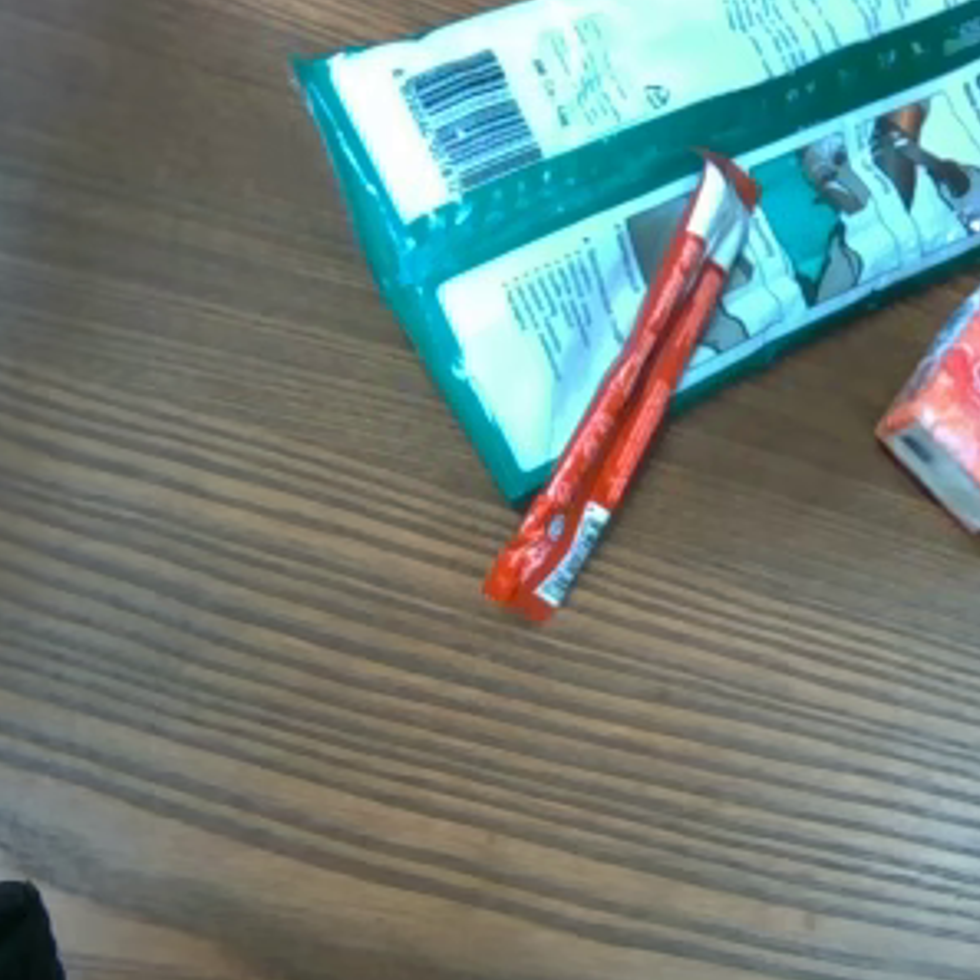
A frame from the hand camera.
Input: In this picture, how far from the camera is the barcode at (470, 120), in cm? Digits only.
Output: 31.3
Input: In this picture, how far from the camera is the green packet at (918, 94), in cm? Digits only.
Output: 35.9
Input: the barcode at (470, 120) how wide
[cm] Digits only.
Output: 2.9
